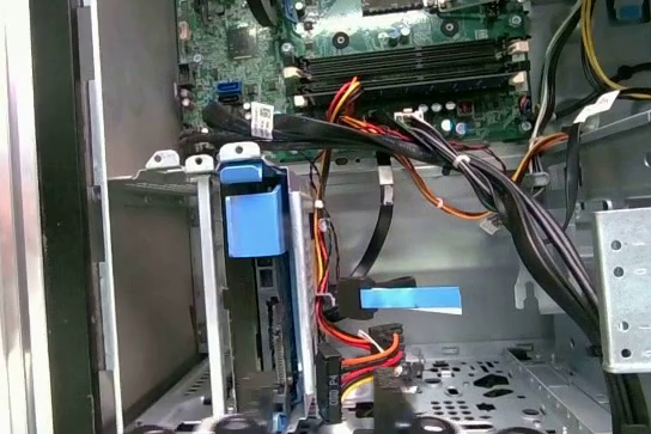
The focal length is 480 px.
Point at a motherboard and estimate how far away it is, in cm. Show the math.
Position in the image: (298, 2)
Edge pixels: (177, 27), (527, 27)
Span in pixels = 527 - 177 = 350 px
Actual span: about 24.4 cm
Distance = focal length * actual span / span in pixels = 480 * 24.4 / 350 = 33.5 cm
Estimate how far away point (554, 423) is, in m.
0.22
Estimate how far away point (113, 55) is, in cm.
25.3
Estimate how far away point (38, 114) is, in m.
0.19
